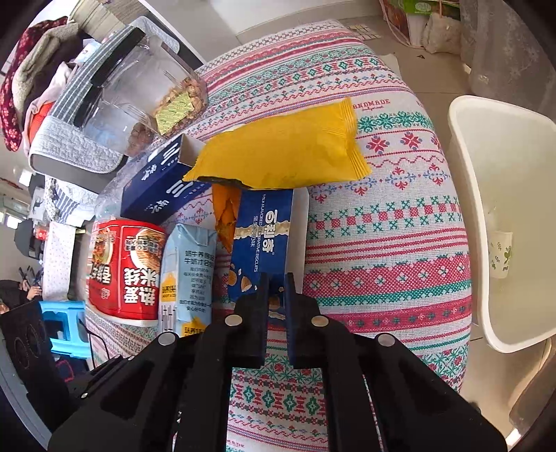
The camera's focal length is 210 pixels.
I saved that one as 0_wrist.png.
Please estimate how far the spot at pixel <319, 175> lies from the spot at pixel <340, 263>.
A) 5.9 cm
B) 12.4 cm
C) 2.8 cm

A

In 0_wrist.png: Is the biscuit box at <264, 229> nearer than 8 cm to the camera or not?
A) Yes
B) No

B

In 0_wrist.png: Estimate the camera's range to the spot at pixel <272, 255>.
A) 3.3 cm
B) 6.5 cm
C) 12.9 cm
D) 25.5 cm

C

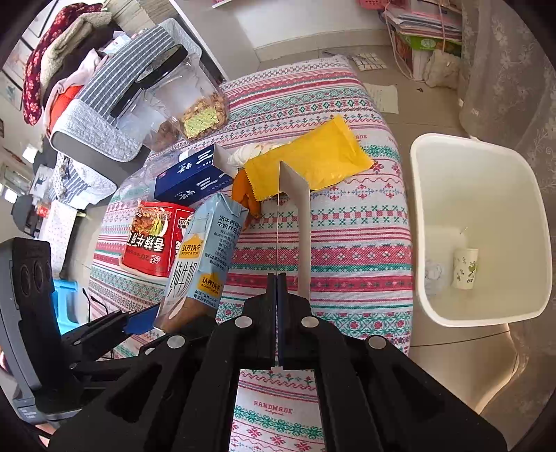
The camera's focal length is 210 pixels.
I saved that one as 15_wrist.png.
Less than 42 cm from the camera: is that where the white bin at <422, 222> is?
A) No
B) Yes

B

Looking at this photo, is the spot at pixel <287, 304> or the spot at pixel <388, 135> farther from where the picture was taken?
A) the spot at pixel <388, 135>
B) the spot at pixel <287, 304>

A

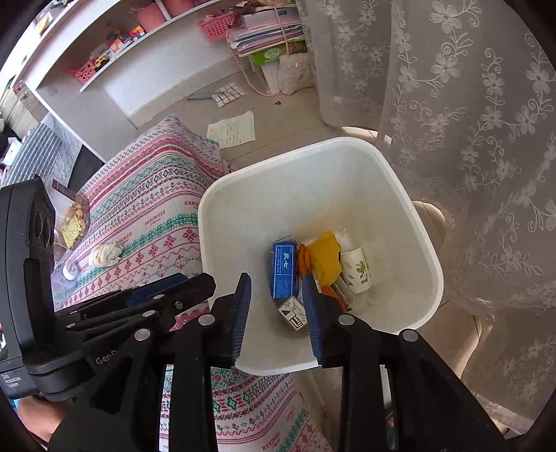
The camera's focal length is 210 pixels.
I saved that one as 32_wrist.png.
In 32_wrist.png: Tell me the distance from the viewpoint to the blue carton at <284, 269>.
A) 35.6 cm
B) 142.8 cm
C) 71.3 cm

A

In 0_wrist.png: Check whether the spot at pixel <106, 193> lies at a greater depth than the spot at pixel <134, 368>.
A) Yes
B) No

A

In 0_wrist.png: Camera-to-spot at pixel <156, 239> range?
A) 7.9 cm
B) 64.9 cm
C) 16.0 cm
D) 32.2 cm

C

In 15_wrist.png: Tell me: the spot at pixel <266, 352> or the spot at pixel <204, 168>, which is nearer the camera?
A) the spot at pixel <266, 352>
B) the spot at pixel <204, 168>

A

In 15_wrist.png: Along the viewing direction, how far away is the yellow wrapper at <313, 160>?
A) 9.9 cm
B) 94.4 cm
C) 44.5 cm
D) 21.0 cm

D

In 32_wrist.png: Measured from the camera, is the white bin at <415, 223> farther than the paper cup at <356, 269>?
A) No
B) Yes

A

